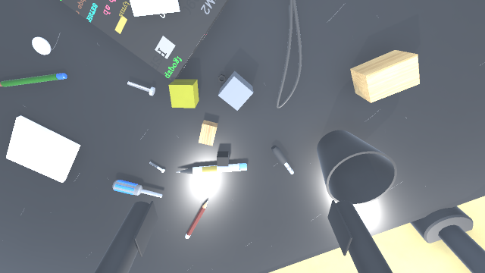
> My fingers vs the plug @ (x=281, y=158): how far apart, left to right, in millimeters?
64 millimeters to the right
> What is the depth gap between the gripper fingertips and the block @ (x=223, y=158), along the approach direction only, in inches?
around 8.1 inches
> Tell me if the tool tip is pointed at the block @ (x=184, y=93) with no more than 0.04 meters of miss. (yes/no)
no
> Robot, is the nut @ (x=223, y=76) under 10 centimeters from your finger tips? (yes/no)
no
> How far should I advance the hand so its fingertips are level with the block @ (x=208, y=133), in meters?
around 0.211 meters
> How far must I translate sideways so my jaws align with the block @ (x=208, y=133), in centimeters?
5.2 centimeters to the left
